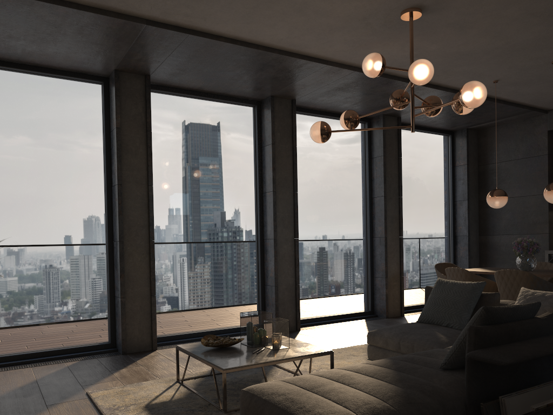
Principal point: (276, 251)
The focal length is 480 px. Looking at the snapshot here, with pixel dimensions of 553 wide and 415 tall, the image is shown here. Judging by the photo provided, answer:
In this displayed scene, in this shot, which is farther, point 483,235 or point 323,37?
point 483,235

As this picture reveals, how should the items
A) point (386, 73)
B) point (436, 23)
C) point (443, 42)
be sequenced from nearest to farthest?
point (436, 23)
point (443, 42)
point (386, 73)

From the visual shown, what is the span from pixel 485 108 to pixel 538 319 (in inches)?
193

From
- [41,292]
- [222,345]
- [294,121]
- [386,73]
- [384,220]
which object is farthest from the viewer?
[384,220]

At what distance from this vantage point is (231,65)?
4.95m

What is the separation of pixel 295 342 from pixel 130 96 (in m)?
3.18

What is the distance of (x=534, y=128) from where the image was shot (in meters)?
7.34

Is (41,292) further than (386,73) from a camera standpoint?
No

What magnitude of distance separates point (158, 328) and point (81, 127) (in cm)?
238

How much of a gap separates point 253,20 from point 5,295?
3.54 metres

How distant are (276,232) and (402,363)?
10.9 ft

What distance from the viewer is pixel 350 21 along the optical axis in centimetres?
414

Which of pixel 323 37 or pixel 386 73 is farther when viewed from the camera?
pixel 386 73

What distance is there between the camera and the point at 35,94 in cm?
488

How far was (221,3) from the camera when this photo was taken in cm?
378

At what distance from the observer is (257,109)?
619 centimetres

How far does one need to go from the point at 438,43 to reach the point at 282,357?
3398 millimetres

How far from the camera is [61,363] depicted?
4720mm

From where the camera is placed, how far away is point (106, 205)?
5222 mm

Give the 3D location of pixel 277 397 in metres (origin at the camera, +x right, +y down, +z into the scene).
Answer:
(0.00, 0.76, 2.47)

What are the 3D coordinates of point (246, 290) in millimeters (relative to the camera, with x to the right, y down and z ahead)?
(-388, 514, 6170)

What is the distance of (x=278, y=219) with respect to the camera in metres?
6.10

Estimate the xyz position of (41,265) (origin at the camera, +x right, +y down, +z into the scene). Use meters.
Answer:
(-2.42, 0.15, 4.92)
